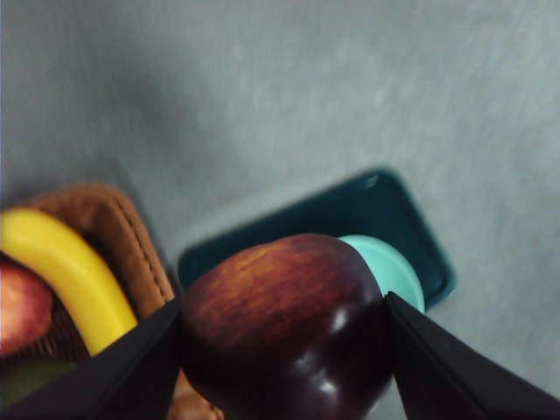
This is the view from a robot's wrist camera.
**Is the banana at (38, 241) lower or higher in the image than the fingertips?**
higher

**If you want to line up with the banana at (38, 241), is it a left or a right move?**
left

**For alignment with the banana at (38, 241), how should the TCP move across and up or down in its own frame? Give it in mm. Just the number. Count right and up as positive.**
[-180, -51]

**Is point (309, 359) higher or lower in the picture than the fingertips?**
lower

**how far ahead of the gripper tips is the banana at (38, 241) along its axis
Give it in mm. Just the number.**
157

